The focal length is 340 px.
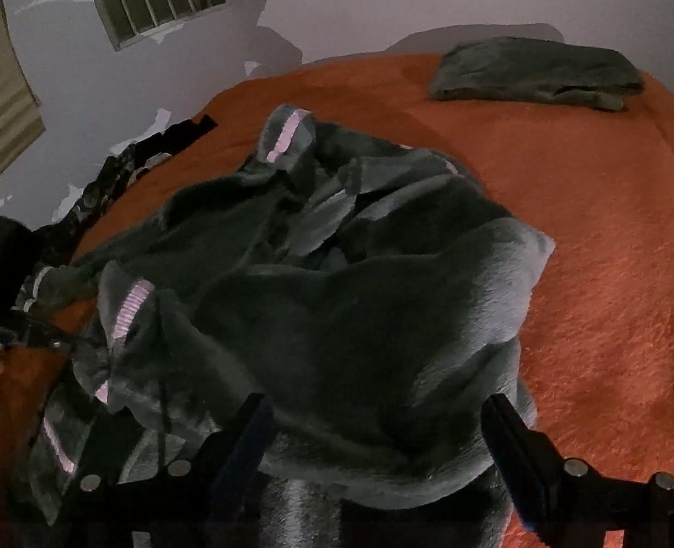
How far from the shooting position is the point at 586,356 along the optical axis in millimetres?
190

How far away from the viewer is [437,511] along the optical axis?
144 millimetres

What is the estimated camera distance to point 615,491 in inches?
1.90

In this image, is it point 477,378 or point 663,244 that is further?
point 663,244

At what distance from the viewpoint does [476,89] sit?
46.9 centimetres

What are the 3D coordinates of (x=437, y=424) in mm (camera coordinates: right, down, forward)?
(47, 71, 145)

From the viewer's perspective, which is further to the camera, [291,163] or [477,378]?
[291,163]

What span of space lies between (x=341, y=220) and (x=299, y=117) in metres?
0.198

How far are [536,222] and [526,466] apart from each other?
285 mm

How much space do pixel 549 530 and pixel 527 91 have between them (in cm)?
56.6

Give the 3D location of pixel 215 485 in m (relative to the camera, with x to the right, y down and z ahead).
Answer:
(-0.032, 0.050, 0.068)

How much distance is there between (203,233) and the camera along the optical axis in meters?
0.387

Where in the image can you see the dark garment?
(333, 288)

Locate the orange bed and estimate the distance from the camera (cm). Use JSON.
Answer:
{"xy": [653, 265], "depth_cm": 20.8}

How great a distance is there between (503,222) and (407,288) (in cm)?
7.4

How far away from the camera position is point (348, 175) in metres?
0.284

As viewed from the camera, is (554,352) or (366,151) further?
(366,151)

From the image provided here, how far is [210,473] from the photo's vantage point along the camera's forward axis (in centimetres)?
7.2

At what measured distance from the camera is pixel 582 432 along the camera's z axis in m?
0.159
